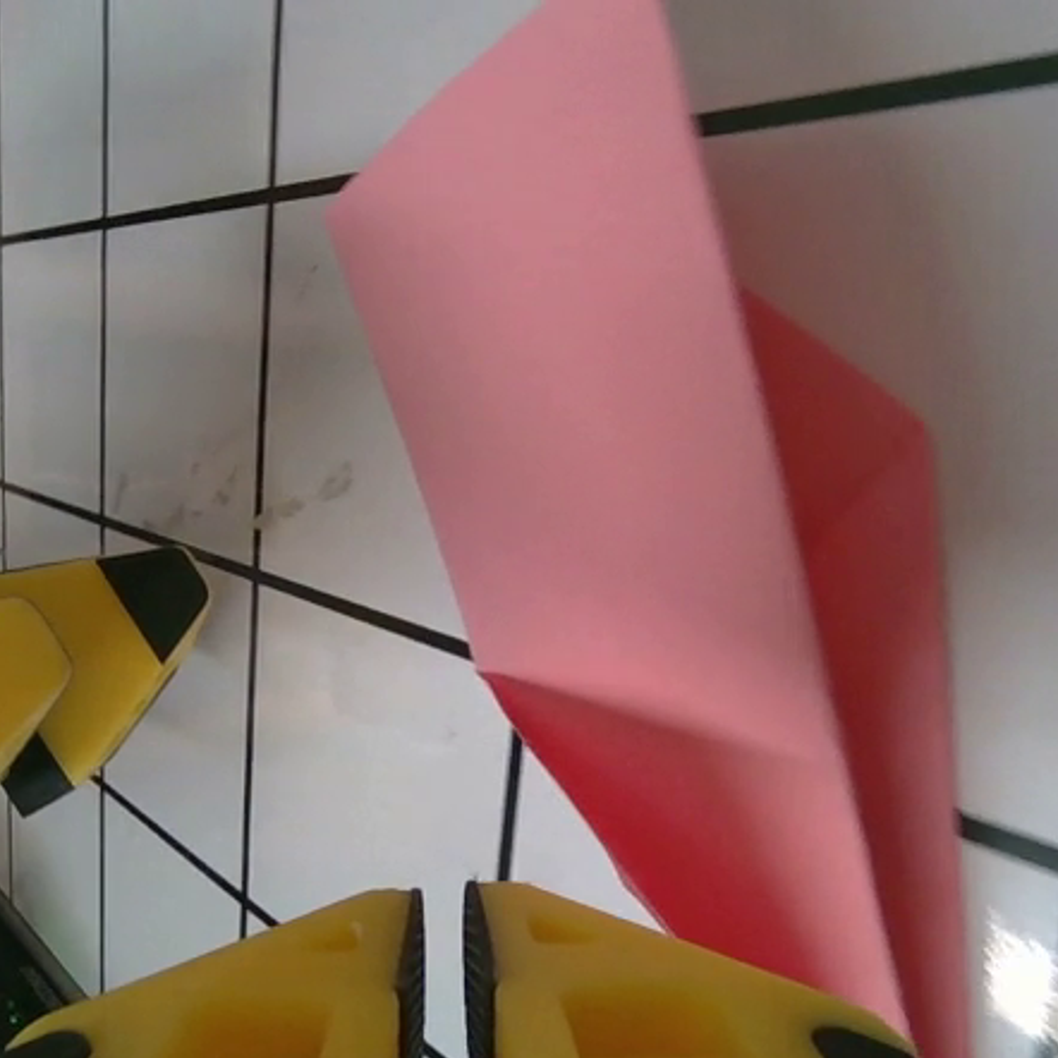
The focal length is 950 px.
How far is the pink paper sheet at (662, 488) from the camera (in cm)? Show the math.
True size ≈ 15.1 cm
Edges: (428, 105), (961, 977)
Size in pixels = √((961 − 428)² + (977 − 105)²) = 1022 px
Distance = focal length × true size / size in pixels = 950 × 15.1 / 1022 = 14.0 cm
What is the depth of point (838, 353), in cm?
14.0
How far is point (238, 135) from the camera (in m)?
0.252
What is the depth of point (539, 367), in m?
0.144
